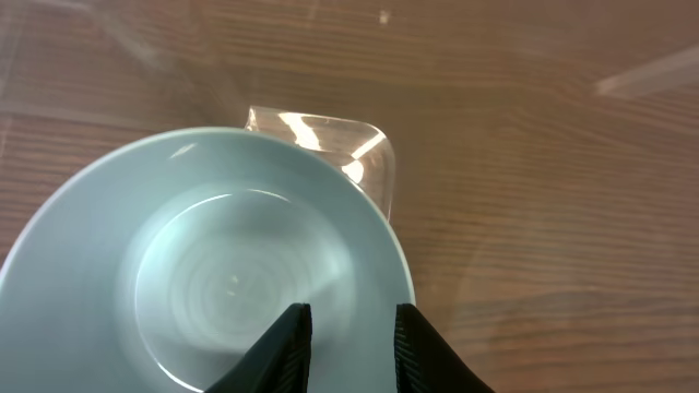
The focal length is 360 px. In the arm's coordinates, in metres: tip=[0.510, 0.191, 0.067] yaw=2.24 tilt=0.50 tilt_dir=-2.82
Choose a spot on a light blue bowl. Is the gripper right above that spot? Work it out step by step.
Light blue bowl: pixel (210, 228)
Going straight down, the gripper lands at: (325, 286)
Error right in the picture ≈ -0.045 m
Error up in the picture ≈ 0.024 m
Picture right, in the arm's axes = (cos(yaw), sin(yaw)) = (cos(2.24), sin(2.24)) = (-0.620, 0.784)
Picture up, in the arm's axes = (-sin(yaw), cos(yaw)) = (-0.784, -0.620)
Move = error right × picture right + error up × picture up = -0.045 × (-0.620, 0.784) + 0.024 × (-0.784, -0.620) = (0.009, -0.050) m
Target = tip + move = (0.510, 0.191) + (0.009, -0.050) = (0.519, 0.141) m
Distance to move = √(0.009² + (-0.050)²) = 0.051 m
Lined up (within 0.02 m)? 0.051 ≥ 0.02, so no
